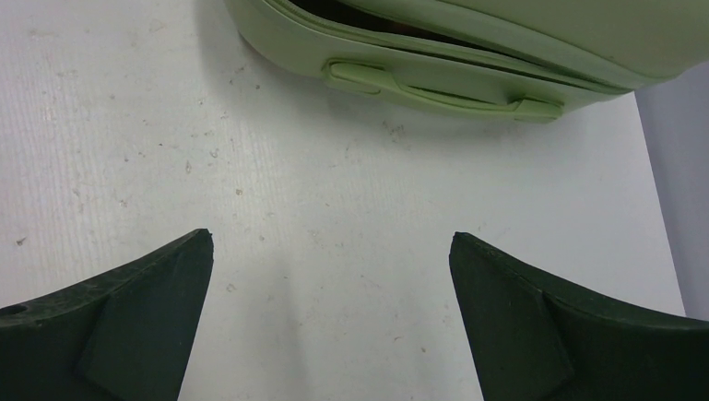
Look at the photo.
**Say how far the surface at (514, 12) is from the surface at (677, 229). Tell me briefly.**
Approximately 42.0 cm.

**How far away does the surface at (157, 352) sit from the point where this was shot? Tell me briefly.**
Looks like 10.3 cm.

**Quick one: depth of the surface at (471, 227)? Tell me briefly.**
Close to 40.6 cm.

